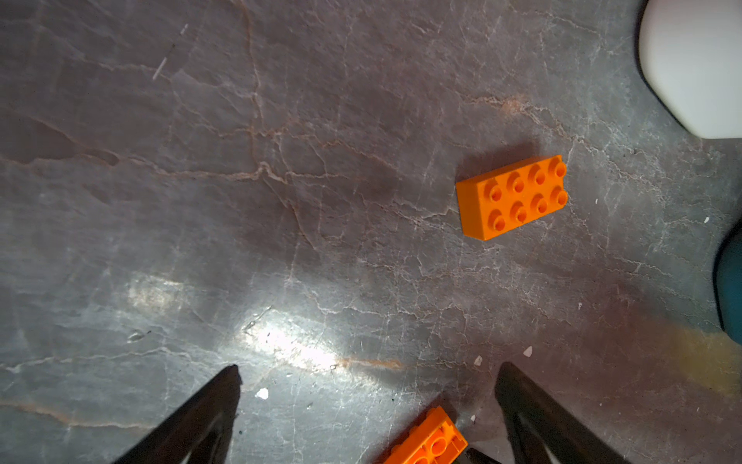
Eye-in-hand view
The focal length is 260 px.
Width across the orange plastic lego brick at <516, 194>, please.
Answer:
1.3 inches
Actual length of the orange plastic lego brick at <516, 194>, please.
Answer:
2.6 inches
